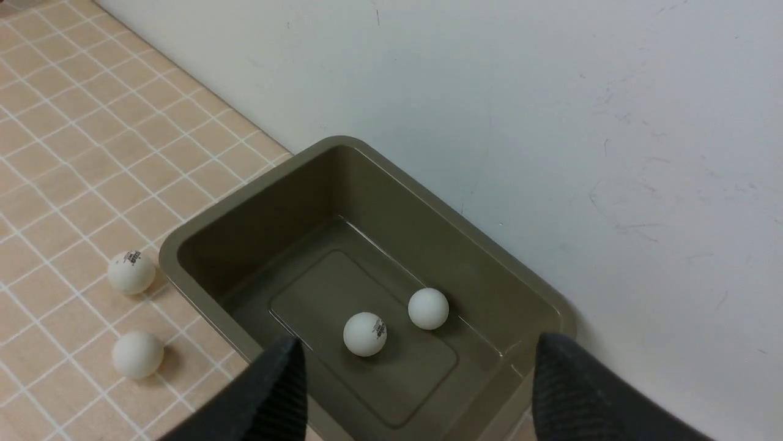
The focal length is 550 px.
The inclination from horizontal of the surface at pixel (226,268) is 78 degrees.
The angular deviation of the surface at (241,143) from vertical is 90 degrees.
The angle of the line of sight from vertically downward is 37 degrees.
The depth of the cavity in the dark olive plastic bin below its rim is 9.1cm.
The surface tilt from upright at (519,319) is 11 degrees.
